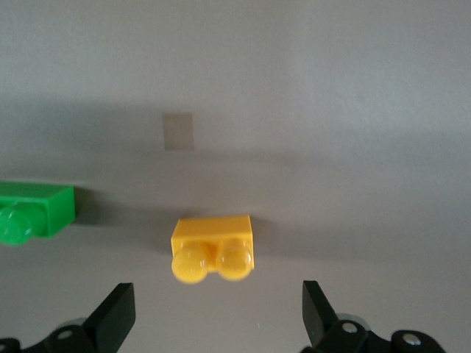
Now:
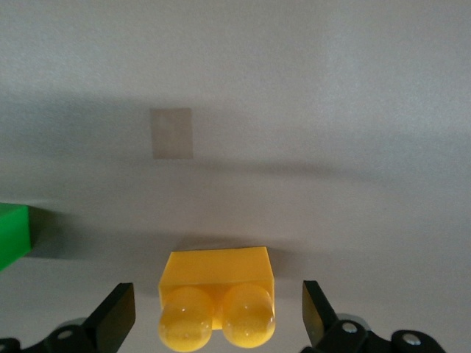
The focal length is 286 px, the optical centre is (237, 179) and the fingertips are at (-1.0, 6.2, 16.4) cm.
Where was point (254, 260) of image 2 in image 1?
[239, 223]
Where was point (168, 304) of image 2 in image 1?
[178, 251]
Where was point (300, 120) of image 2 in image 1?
[272, 121]
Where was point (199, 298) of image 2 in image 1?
[199, 248]
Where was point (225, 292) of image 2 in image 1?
[218, 244]
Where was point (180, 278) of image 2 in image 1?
[186, 234]
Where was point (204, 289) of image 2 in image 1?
[203, 242]
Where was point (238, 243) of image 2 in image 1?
[228, 211]
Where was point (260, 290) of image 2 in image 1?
[243, 242]
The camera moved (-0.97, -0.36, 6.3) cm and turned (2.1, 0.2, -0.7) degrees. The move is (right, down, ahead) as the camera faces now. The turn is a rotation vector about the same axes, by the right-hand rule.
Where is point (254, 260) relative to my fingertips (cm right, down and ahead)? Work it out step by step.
Match in image 1: (239, 223)
Lens distortion: small
Corrected for the turn = (239, 223) rotated by (-2.1, -0.2, 0.7) degrees = (237, 234)
Disparity in y = 234 - 260 = -26 px
Pixels from centre = 234 - 179 = 55 px
Depth = (focal length * move down - pixels from centre * move ahead) / disparity = (286 * (-0.36) - 55 * 6.3) / (-26) = (-102.96 - 346.5) / (-26) = -449.46 / (-26) = 17.3 cm
Right of the camera = (x - centre x) * depth / focal length = (254 - 237) * 17.3 / 286 = 1.0 cm
Down from the camera = (y - centre y) * depth / focal length = (260 - 179) * 17.3 / 286 = 4.9 cm
From the fingertips = (right, down, depth) - fingertips = (1.0, 4.9, 17.3) - (-1.0, 6.2, 16.4) = (2.0, -1.3, 0.9) cm
Is that point where the fingertips would close? maybe
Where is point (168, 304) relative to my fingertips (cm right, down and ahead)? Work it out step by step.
Match in image 1: (178, 251)
Lens distortion: small
Corrected for the turn = (178, 251) rotated by (-2.1, -0.2, 0.7) degrees = (175, 262)
Disparity in y = 262 - 304 = -42 px
Pixels from centre = 262 - 179 = 83 px
Depth = (focal length * move down - pixels from centre * move ahead) / disparity = (286 * (-0.36) - 83 * 6.3) / (-42) = (-102.96 - 522.9) / (-42) = -625.86 / (-42) = 14.9 cm
Right of the camera = (x - centre x) * depth / focal length = (168 - 237) * 14.9 / 286 = -3.6 cm
Down from the camera = (y - centre y) * depth / focal length = (304 - 179) * 14.9 / 286 = 6.5 cm
From the fingertips = (right, down, depth) - fingertips = (-3.6, 6.5, 14.9) - (-1.0, 6.2, 16.4) = (-2.6, 0.3, -1.5) cm
Is that point where the fingertips would close? maybe
